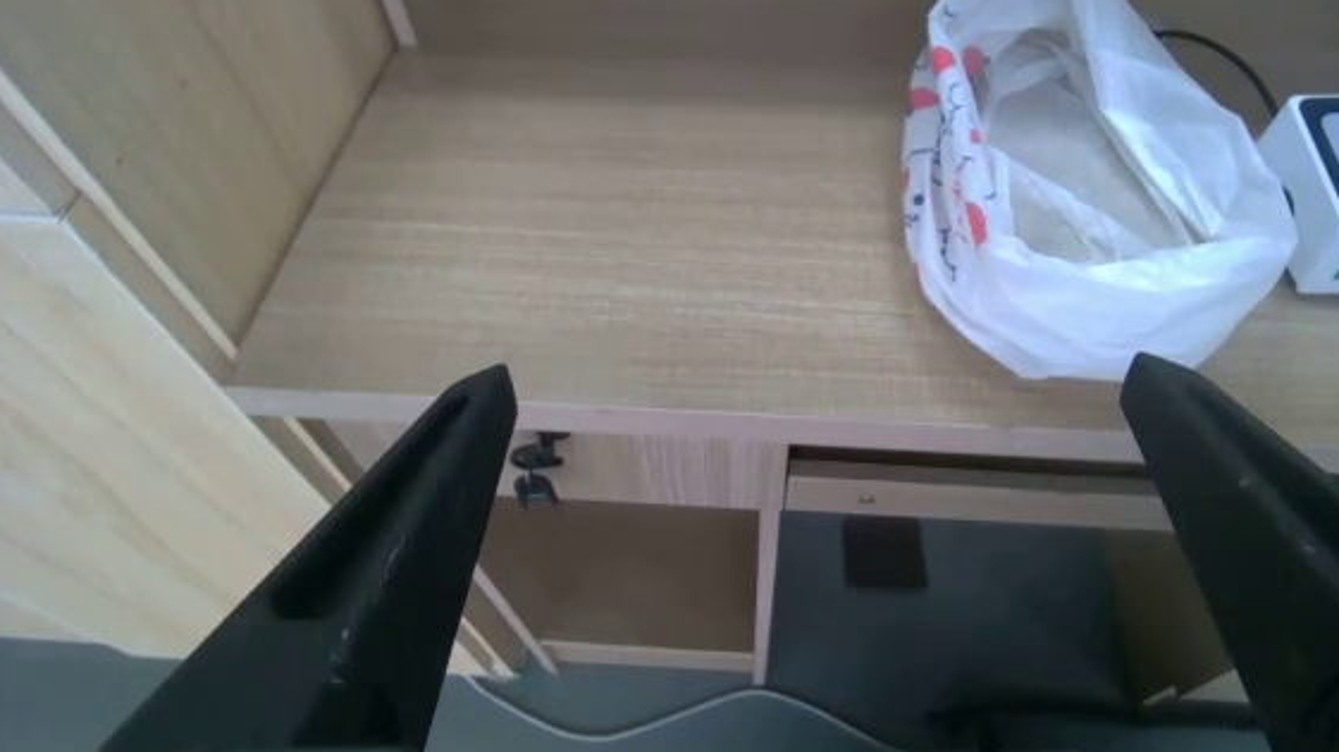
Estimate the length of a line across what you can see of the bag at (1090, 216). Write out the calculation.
True span ≈ 24.3 cm
Endpoints: (927, 38), (1214, 351)
Apparent span = sqrt((1214 - 927)^2 + (351 - 38)^2) = 425 px
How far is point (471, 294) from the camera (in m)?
0.449
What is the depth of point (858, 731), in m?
0.973
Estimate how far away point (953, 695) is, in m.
0.996
